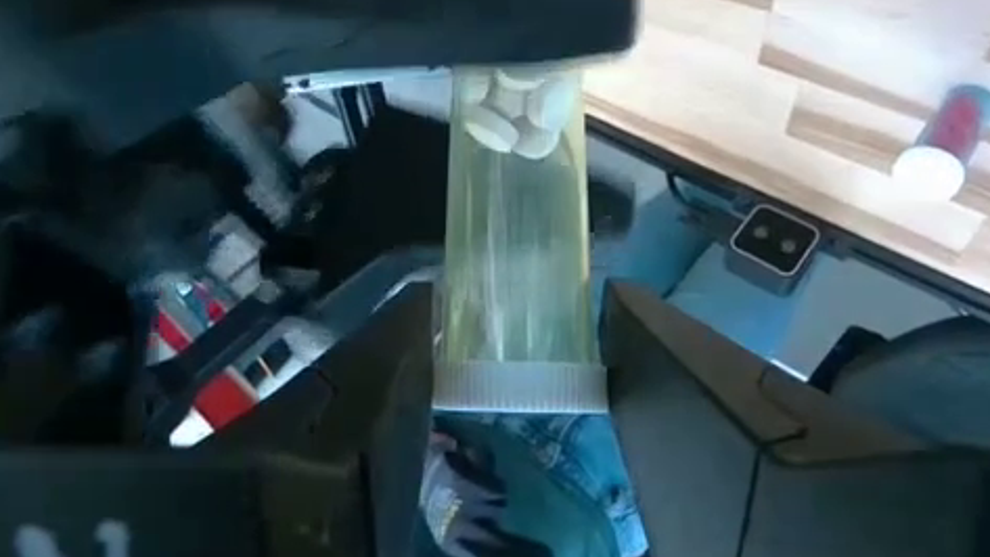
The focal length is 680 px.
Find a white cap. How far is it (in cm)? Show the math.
Position in the image: (930, 170)
Edge pixels: (928, 145), (928, 199)
Size in pixels = 199 - 145 = 54 px
True size ≈ 2.5 cm
Distance from the camera = focal length * true size / size in pixels = 680 * 2.5 / 54 = 31.5 cm
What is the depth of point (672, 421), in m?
0.076
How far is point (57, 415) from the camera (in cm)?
12.5
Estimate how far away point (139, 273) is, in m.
0.149
